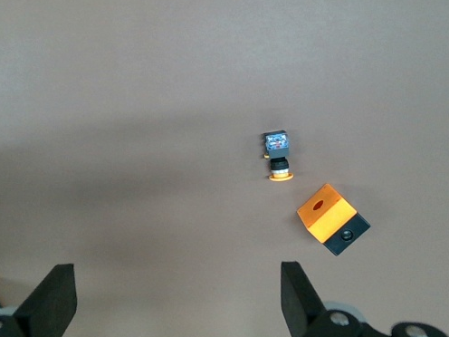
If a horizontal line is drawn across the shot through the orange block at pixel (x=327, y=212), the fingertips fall below it.
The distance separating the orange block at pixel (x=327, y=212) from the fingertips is 40.6 centimetres.
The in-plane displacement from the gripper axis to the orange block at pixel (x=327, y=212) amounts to 20.0 centimetres to the right and 8.5 centimetres down.
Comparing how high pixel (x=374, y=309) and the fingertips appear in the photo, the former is lower.
